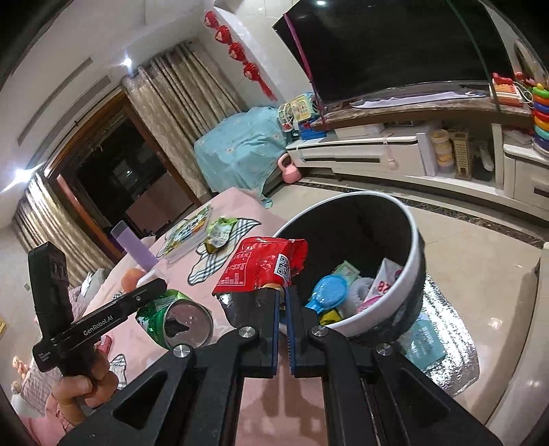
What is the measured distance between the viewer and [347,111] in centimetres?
103.4

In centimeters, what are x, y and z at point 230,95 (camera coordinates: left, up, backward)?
(63.1, 180.4, -223.9)

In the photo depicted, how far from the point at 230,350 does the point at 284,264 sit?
0.073 meters

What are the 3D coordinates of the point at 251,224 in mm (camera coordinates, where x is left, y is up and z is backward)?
(56, 23, -433)

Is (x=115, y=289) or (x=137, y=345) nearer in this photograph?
(x=137, y=345)

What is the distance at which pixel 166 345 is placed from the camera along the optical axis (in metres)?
0.149

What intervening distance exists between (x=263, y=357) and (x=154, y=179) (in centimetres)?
414.7

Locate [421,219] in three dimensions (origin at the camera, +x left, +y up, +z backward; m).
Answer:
(-0.629, 0.069, -0.776)

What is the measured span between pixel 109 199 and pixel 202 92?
264.4 cm

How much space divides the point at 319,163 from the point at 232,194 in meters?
0.933

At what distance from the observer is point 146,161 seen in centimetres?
314.6

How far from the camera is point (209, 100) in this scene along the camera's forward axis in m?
2.143

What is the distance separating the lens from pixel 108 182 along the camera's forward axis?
2.864 m

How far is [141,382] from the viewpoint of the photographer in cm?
4.6

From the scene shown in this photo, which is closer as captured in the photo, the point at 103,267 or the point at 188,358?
the point at 188,358

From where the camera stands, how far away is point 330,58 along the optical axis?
2.818 ft

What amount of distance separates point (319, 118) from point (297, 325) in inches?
55.84

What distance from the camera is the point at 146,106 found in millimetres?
1793

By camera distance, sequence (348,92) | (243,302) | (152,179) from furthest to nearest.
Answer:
(152,179) > (348,92) > (243,302)

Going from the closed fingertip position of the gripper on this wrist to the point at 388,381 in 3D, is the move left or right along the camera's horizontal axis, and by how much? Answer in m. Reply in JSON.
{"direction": "right", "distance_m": 0.035}

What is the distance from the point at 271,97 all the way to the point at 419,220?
5.484ft

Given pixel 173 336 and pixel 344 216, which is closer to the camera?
pixel 173 336

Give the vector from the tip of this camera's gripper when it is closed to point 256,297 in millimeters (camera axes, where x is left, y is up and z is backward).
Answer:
(14, 0, 11)

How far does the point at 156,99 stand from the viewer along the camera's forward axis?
1.823 meters

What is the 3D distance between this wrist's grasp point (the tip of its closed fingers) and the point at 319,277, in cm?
23.3

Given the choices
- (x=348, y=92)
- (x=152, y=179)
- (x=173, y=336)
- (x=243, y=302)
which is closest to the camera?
(x=243, y=302)

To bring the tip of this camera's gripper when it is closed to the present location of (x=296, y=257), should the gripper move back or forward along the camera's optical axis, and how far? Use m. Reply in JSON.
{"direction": "forward", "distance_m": 0.022}
